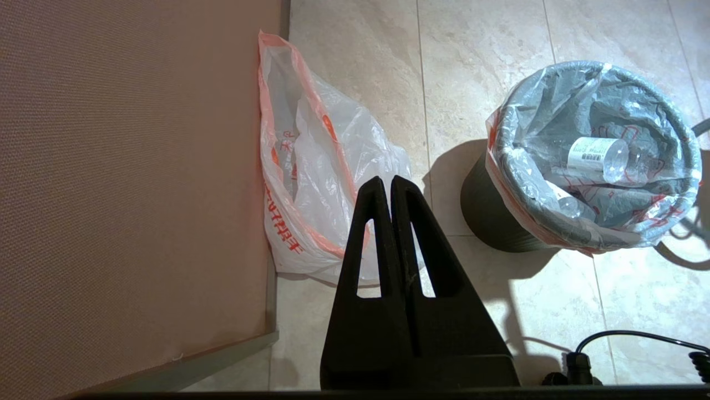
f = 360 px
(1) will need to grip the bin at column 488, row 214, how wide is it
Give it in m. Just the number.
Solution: 0.265
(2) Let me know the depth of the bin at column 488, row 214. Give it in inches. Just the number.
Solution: 23.6
